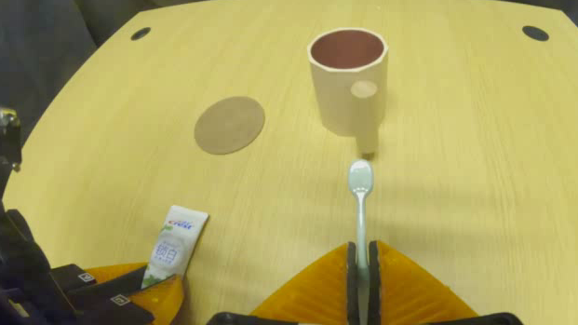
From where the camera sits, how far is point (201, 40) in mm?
491

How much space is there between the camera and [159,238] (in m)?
0.264

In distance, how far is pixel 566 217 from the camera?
187 millimetres

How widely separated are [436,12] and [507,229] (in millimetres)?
433

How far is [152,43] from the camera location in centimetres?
53.6

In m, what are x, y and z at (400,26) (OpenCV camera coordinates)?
(0.170, -0.245, 0.403)

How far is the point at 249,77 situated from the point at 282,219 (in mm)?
229

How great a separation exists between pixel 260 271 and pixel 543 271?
245mm

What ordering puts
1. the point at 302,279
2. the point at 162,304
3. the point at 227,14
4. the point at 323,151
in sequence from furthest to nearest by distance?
the point at 227,14
the point at 323,151
the point at 162,304
the point at 302,279

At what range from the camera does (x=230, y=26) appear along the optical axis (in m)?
0.501

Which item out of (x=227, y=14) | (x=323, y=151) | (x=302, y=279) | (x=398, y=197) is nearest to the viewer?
(x=302, y=279)

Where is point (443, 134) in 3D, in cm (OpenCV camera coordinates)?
(15.9, -3.0, 27.7)

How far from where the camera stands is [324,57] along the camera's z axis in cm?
28.3

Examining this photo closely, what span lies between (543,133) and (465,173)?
0.121 meters

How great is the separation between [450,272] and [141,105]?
45.7 cm

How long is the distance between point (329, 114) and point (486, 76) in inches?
8.77

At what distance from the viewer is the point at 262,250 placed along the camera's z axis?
255 mm

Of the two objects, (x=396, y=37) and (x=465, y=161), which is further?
(x=396, y=37)

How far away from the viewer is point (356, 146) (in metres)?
0.295

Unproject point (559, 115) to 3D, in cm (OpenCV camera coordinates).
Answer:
(32.2, -5.3, 24.5)

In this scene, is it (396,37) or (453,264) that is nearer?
(453,264)

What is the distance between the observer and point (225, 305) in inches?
9.12

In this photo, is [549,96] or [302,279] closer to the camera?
[302,279]
